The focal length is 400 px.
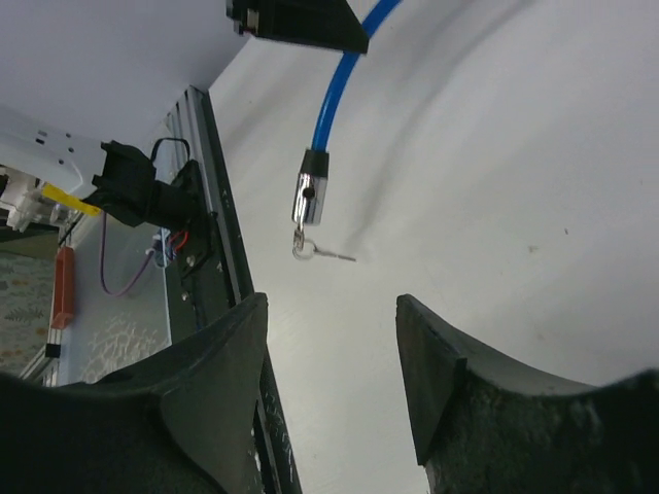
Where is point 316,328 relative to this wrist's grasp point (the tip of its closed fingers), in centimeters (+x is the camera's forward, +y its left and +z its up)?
(23.9, 1.5, -5.6)

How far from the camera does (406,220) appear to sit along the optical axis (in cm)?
35.7

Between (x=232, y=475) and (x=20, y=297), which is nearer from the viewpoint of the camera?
(x=232, y=475)

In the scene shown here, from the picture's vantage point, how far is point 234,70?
664 millimetres

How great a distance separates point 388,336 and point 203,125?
53.6 cm

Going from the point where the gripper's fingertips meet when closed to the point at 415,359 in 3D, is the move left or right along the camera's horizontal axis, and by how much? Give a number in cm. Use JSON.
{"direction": "right", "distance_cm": 2.4}

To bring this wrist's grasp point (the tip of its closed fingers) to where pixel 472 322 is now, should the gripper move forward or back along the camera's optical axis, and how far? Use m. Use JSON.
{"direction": "forward", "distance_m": 0.145}

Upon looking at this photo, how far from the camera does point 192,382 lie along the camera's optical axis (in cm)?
7.3

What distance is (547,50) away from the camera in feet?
1.039

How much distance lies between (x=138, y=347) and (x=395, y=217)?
0.449m

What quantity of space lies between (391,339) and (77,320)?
71.5 centimetres

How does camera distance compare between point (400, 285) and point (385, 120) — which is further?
point (385, 120)

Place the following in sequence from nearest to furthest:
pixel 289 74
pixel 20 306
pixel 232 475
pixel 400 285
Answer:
pixel 232 475, pixel 400 285, pixel 289 74, pixel 20 306

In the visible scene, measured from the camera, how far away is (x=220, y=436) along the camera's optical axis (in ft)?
0.298

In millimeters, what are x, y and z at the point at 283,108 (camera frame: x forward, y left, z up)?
(535, 66, 190)

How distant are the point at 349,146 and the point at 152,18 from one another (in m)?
0.471

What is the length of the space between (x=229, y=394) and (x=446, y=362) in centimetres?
5.2

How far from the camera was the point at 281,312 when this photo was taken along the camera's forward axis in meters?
0.425

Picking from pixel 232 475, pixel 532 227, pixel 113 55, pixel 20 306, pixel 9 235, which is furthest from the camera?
pixel 9 235

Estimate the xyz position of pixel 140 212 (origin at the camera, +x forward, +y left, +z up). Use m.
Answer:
(0.526, 0.252, 0.051)

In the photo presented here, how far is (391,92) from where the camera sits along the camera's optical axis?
0.414 meters

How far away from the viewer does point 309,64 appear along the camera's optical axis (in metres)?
0.525

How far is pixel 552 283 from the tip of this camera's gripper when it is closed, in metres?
0.188

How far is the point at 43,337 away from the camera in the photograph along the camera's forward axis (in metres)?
2.027

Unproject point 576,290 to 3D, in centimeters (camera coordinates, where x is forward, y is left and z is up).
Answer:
(25.7, -15.6, -2.5)

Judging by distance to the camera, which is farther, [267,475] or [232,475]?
[267,475]

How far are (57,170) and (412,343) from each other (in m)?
0.480
